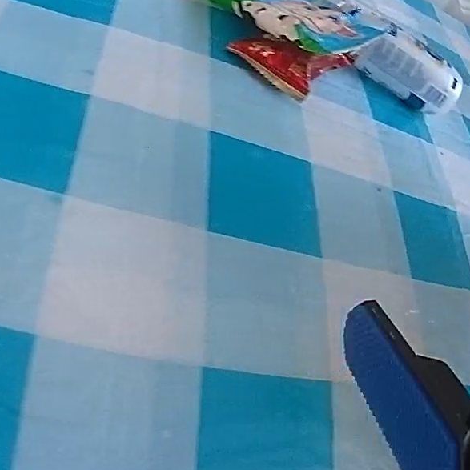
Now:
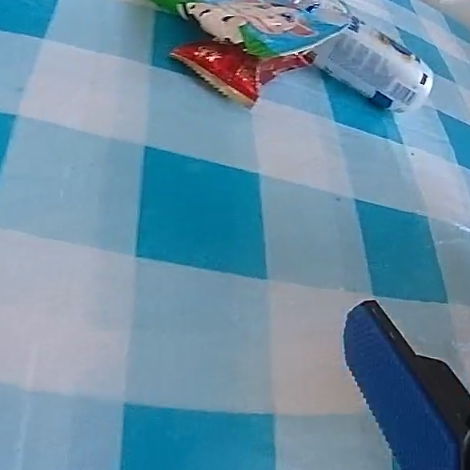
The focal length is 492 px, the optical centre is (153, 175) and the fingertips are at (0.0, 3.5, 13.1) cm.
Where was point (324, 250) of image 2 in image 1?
[369, 235]
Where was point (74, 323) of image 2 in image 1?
[154, 290]
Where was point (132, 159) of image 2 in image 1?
[199, 142]
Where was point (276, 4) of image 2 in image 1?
[322, 6]
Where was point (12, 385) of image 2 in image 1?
[97, 348]
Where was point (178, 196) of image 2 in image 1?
[242, 178]
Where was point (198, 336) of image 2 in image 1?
[265, 307]
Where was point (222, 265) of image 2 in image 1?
[282, 243]
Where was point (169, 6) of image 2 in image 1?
[223, 3]
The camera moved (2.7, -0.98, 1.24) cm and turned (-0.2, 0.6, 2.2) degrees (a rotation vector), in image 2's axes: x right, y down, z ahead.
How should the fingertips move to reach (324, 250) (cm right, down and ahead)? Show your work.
In image 1: (369, 235)
Lens distortion: too large to triangulate
Depth ~ 21.6 cm
Right of the camera ~ 7.9 cm
Down from the camera ~ 3.5 cm
From the fingertips = (right, down, depth) - fingertips = (7.9, 3.5, 21.6) - (0.0, 3.5, 13.1) = (7.9, 0.0, 8.5) cm
Between the fingers? no
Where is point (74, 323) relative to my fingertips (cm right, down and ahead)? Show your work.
In image 1: (154, 290)
Lens distortion: small
With the camera's turn undone = (154, 290) rotated by (0.2, -0.6, -2.2) degrees = (153, 288)
Shift in x = 153 - 74 = 79 px
Pixels from centre = 153 - 153 = 0 px
Depth = (focal length * move right - pixels from centre * move ahead) / shift = (492 * 2.7 - 0 * 1.24) / 79 = (1328.4 - 0) / 79 = 1328.4 / 79 = 16.8 cm
Right of the camera ~ -2.8 cm
Down from the camera ~ 5.3 cm
From the fingertips = (right, down, depth) - fingertips = (-2.8, 5.3, 16.8) - (0.0, 3.5, 13.1) = (-2.8, 1.8, 3.7) cm
Between the fingers? no
